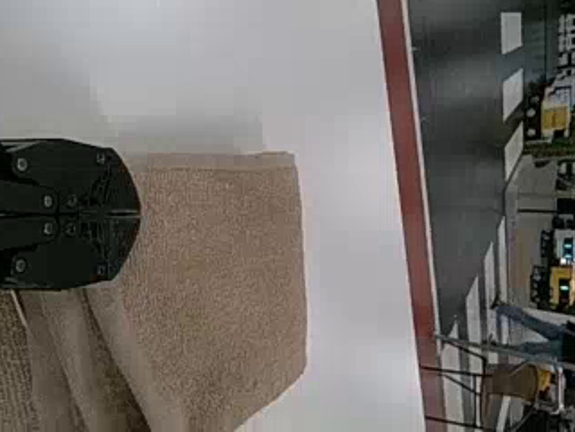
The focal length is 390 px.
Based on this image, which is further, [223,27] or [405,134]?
[405,134]

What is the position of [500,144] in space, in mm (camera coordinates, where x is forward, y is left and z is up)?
(5805, -3106, 1039)

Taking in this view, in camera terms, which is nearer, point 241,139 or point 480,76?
point 241,139

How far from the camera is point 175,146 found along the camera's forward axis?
0.26 meters

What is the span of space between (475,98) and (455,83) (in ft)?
2.85

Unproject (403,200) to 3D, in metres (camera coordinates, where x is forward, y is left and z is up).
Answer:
(2.793, -0.815, 0.108)

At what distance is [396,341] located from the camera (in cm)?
57.0

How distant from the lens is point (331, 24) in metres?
0.41

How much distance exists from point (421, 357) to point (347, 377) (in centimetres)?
307.5

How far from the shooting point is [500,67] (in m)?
5.61

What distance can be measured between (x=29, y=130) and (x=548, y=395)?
9431 mm

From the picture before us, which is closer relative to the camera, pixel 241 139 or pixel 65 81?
pixel 65 81

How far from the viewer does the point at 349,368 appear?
468mm

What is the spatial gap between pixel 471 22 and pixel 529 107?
4.50 m

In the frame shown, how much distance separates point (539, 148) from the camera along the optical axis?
7.62 metres

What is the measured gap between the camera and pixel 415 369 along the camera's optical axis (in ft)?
2.08

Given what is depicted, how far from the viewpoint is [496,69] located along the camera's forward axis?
546.0 cm
